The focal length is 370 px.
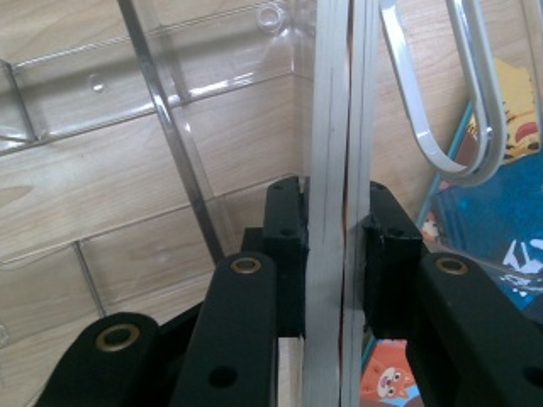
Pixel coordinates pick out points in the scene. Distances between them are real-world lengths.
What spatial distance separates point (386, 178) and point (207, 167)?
0.109 meters

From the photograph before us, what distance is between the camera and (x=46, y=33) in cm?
19.9

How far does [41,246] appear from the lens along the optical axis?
0.681 ft

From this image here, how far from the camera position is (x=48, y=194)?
206mm

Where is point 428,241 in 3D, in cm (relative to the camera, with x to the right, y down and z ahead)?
(9.2, 2.2, 21.1)

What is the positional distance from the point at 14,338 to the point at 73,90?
0.462ft

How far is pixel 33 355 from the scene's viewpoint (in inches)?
8.34

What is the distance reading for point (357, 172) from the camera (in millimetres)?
89

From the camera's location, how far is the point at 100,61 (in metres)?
0.203

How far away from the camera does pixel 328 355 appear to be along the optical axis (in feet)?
0.296

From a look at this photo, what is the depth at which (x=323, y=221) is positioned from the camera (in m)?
0.089

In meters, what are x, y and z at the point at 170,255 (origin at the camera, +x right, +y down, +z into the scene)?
(-0.058, 0.030, 0.216)

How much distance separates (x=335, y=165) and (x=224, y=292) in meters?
0.041

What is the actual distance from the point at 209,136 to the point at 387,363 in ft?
0.558

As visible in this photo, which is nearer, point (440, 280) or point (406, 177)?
point (440, 280)

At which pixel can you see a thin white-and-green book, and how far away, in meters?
(341,128), 0.088 meters

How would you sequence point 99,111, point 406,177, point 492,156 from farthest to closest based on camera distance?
point 406,177 > point 99,111 > point 492,156

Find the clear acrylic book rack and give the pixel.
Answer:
(139,109)

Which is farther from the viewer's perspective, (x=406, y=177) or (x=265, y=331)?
(x=406, y=177)
